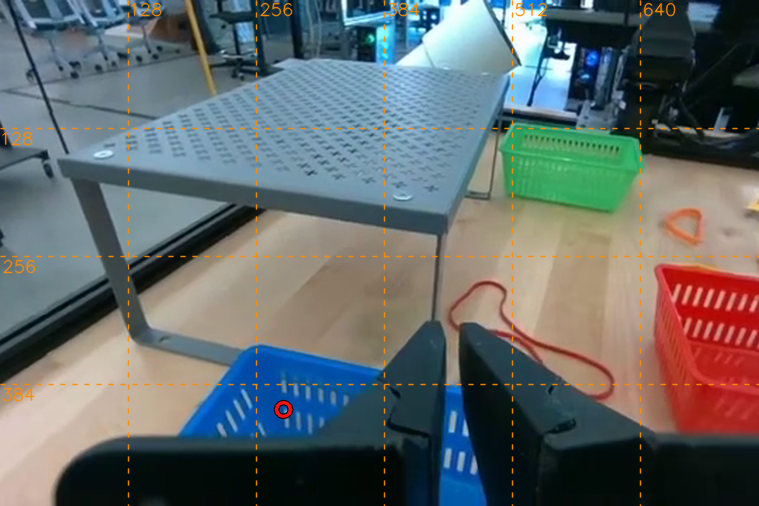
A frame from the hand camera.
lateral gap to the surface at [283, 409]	Left 8cm.
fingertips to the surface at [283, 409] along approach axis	10cm.
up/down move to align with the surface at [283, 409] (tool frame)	Down 10cm.
